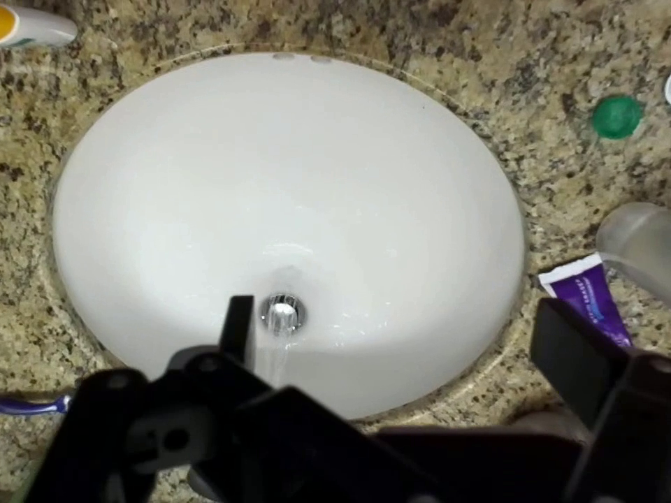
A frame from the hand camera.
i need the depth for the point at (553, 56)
38.3 centimeters.
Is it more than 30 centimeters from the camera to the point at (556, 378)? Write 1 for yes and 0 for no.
0
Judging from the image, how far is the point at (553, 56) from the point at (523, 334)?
22.7 centimeters.
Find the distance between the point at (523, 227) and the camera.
43.0 centimeters.
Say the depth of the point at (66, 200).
42.3 centimeters.
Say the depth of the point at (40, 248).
42.8 centimeters.
